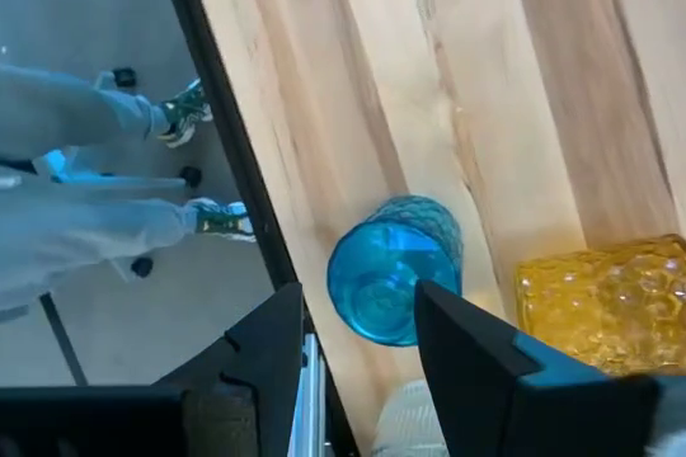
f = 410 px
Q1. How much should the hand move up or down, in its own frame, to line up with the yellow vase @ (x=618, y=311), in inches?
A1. 1.7 in down.

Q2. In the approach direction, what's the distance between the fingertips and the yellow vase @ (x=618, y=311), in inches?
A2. About 2.5 in.

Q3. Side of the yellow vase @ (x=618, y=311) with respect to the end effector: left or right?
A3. Right.

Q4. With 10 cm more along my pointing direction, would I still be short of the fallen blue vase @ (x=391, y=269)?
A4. Nope.

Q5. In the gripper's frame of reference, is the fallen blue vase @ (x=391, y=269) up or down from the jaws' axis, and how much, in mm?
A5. 20 mm down.

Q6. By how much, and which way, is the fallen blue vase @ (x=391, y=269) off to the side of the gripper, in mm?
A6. 19 mm right.

